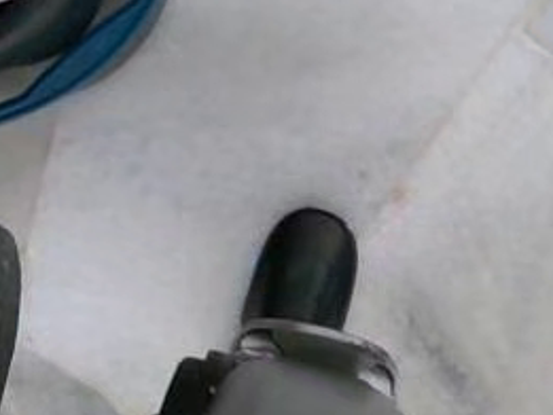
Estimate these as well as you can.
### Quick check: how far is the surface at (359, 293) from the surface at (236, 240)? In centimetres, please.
9.8 centimetres

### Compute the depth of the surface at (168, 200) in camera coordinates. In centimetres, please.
64.0 centimetres

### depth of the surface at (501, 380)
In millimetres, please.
643 millimetres

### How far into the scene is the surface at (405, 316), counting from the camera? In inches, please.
25.3 inches

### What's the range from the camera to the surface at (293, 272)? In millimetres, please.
596 millimetres

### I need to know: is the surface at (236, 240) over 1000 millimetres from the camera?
no

